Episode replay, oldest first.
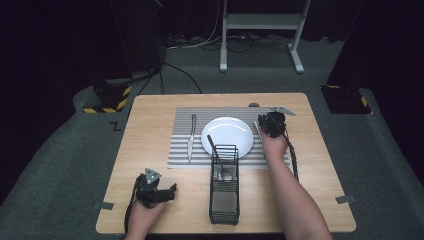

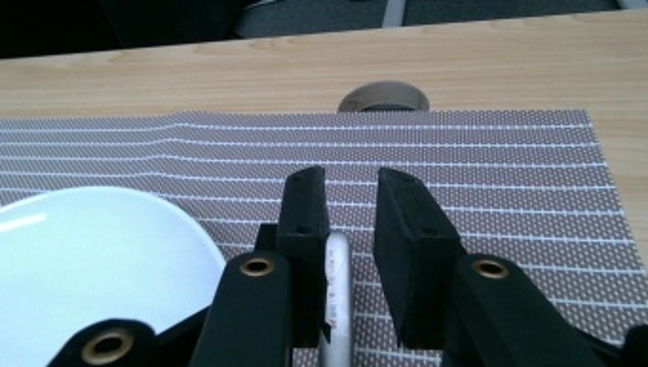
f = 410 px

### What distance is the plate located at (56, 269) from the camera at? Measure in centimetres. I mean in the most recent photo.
18.9 cm

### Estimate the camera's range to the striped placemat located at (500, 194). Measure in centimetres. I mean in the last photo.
18.0 cm

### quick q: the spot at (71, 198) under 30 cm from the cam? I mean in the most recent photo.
Yes

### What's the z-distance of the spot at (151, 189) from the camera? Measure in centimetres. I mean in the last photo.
21.8 cm

